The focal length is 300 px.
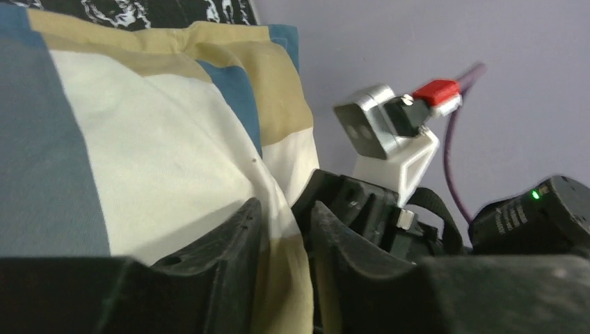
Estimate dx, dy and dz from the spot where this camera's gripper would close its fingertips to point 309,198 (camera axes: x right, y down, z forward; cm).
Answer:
(1.5, 0.0, 4.0)

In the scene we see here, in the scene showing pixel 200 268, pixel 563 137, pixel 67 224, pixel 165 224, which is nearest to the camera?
pixel 200 268

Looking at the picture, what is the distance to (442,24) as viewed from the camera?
0.423m

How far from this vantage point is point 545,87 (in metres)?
0.388

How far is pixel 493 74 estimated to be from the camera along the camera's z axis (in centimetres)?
41.2

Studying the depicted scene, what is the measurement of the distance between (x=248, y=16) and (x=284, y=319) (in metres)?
0.504

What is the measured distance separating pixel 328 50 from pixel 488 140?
29.3cm

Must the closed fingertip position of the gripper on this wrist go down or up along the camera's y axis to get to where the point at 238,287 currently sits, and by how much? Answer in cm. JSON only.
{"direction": "down", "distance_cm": 2.1}

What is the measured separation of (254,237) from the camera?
0.412 ft

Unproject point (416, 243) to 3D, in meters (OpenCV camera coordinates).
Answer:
(0.066, 0.038, 0.155)

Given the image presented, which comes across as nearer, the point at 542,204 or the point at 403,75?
the point at 542,204

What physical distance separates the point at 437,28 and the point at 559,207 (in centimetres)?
37.3

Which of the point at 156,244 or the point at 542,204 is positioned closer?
the point at 156,244

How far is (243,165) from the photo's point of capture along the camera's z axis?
163 millimetres

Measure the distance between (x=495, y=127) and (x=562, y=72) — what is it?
96 millimetres

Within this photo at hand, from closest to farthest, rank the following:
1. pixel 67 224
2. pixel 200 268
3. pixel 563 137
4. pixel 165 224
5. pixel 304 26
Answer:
pixel 200 268, pixel 67 224, pixel 165 224, pixel 563 137, pixel 304 26

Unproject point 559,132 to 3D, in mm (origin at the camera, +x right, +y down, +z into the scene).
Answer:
(361, -50, 397)

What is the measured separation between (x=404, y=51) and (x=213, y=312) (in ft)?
1.608

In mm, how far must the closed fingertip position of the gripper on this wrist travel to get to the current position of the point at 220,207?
32

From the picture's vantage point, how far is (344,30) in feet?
1.642

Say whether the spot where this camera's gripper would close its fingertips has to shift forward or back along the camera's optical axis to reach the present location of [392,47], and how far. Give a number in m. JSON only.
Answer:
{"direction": "forward", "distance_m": 0.321}

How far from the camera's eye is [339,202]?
0.158 metres

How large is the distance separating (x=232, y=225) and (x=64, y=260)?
0.075 metres

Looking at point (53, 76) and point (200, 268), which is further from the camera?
point (53, 76)

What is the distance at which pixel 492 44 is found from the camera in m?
0.402

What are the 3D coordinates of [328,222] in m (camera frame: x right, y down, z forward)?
(0.014, 0.019, 0.111)

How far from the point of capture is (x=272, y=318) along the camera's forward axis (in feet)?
0.458
